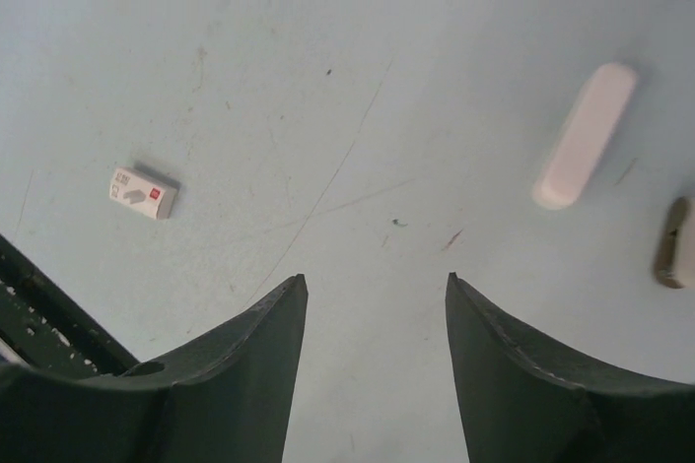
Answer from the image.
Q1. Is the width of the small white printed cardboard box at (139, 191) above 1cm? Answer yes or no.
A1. Yes

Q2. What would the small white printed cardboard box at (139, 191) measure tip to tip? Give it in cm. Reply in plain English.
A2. My estimate is 5.8cm.

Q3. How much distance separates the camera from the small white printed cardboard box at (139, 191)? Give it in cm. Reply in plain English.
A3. Maybe 37.5cm.

